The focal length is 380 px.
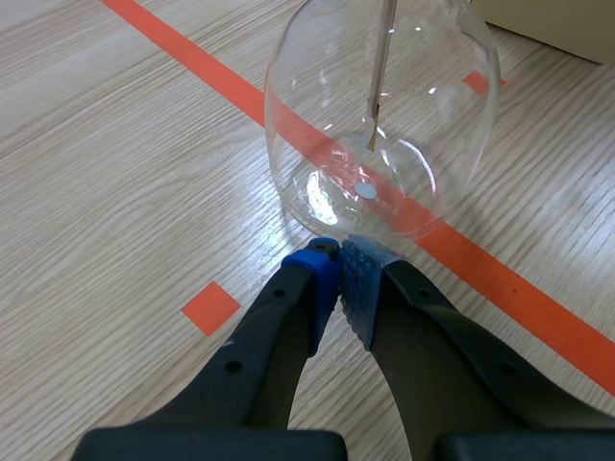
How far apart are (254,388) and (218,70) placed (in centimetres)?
24.0

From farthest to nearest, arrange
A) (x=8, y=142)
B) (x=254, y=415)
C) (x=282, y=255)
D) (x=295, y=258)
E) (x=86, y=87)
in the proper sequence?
(x=86, y=87), (x=8, y=142), (x=282, y=255), (x=295, y=258), (x=254, y=415)

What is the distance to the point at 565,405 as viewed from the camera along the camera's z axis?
2.75 inches

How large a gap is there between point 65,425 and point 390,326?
13.7 centimetres

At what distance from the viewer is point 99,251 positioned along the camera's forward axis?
191mm

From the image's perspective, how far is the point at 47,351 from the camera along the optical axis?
6.56 inches

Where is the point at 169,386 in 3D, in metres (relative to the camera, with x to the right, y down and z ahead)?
(-0.058, 0.062, 0.156)

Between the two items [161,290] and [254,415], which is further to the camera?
[161,290]

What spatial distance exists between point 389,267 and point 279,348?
1.88 inches

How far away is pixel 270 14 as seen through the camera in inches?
11.39

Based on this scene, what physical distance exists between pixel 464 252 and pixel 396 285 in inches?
3.25

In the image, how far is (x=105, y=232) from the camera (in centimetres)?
19.6

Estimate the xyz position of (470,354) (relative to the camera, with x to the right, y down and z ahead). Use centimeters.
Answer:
(3.5, 2.6, 8.2)

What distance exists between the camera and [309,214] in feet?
0.621

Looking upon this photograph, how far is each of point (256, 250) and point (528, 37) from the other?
0.784 ft

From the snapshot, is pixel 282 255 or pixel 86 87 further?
pixel 86 87

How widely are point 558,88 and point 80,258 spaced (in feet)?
0.958

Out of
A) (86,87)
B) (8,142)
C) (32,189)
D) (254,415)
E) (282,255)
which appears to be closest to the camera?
(254,415)

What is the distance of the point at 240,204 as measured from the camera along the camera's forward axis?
20.1 cm

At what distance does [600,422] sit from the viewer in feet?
0.217

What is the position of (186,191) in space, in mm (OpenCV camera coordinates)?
(-68, -26, 207)

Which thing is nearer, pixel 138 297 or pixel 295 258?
pixel 295 258

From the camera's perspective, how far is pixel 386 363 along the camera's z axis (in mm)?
123
